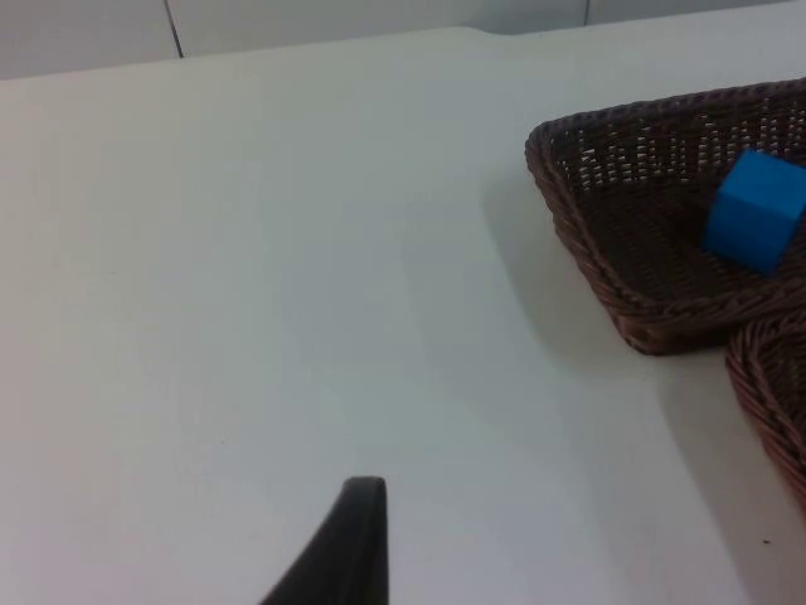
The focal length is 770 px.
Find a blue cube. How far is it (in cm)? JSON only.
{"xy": [760, 204], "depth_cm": 47.1}
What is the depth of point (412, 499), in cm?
42.7
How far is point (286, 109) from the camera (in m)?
0.677
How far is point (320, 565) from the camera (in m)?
0.087
